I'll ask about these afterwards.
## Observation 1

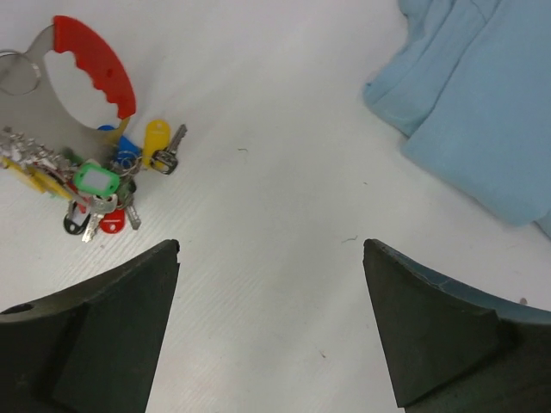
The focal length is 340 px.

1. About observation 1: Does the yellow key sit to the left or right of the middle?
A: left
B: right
A
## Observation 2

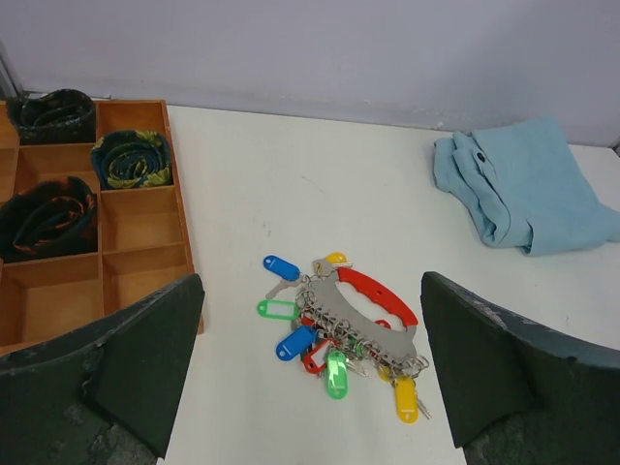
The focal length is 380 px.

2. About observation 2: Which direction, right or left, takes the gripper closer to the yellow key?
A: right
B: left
A
